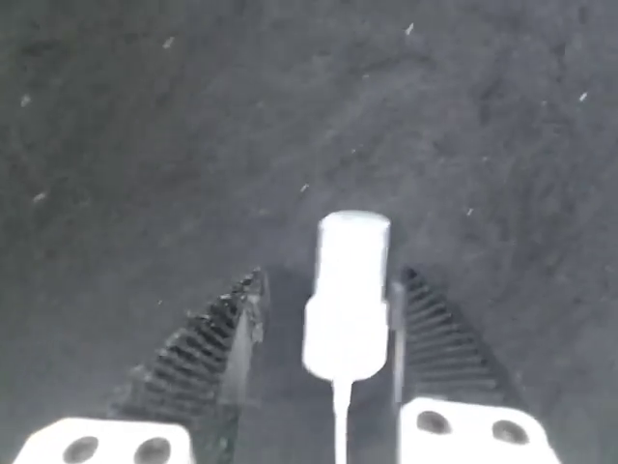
Range to the spot at pixel 486,364?
1) 0.090 metres
2) 0.047 metres
3) 0.024 metres
1)

I need to know which of the spot at pixel 135,130 and the spot at pixel 599,341 is farther from the camera.
1) the spot at pixel 135,130
2) the spot at pixel 599,341
2)

Where along the depth axis is the spot at pixel 316,103, counting from the camera?
1) 0.467 metres
2) 0.116 metres
3) 0.233 metres
2)

0.2 metres: is the spot at pixel 516,47 farther than that from the camera?
1) Yes
2) No
2)

Taking depth into account, what's the distance between the spot at pixel 486,364 and the spot at pixel 135,130?
1) 0.179 metres
2) 0.101 metres
2)

